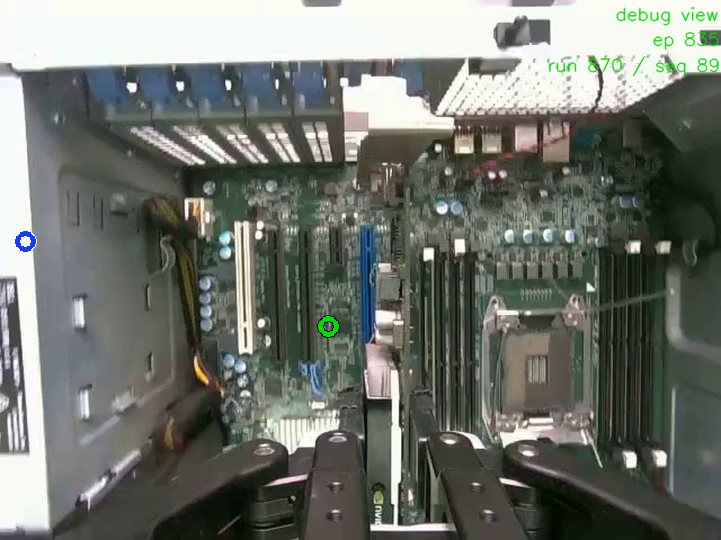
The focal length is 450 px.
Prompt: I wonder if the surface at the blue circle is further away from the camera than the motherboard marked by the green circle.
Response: No.

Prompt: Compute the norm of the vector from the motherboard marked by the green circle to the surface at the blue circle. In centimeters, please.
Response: The motherboard marked by the green circle and the surface at the blue circle are 18.4 centimeters apart.

